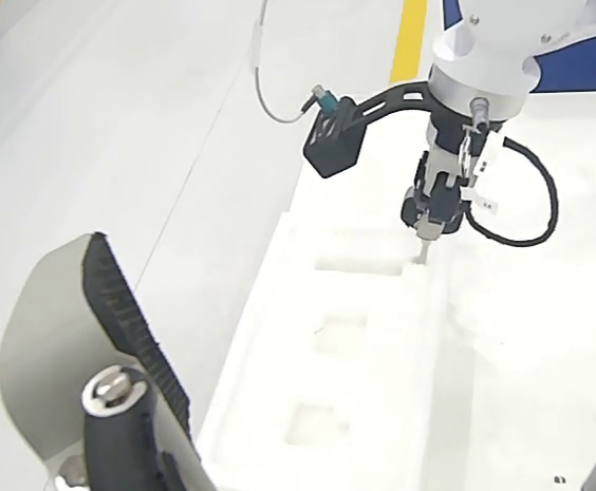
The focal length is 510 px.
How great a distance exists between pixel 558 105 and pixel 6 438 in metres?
1.374

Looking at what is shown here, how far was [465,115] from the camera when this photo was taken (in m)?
0.349

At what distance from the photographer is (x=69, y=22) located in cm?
271.2

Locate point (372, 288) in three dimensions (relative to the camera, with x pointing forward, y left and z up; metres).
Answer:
(0.512, -0.075, -0.044)

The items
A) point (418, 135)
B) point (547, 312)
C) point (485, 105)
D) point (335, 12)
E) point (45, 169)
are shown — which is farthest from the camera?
point (335, 12)

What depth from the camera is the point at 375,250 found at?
1.778ft

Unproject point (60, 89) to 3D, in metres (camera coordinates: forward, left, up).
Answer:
(2.296, 0.981, 0.653)

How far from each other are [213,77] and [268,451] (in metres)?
1.854

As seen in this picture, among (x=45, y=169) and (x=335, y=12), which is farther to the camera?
(x=335, y=12)

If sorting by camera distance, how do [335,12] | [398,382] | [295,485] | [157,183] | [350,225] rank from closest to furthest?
1. [295,485]
2. [398,382]
3. [350,225]
4. [157,183]
5. [335,12]

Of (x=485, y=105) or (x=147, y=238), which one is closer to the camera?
(x=485, y=105)

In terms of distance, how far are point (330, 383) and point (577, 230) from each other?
0.324m

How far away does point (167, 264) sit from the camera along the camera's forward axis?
1.499 metres

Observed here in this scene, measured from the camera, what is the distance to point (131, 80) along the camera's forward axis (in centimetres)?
219.6

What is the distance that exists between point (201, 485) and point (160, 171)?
176.5 cm

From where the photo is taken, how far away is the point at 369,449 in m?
0.407

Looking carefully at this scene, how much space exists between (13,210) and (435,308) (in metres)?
1.748

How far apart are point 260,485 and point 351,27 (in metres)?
1.995

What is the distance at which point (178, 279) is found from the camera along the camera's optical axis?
57.23 inches

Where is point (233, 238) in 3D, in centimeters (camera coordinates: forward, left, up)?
(150.0, 18.1, 2.1)

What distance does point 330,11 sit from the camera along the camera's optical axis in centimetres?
219.2

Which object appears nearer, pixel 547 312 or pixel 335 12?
pixel 547 312

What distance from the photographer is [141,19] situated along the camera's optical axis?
8.319ft
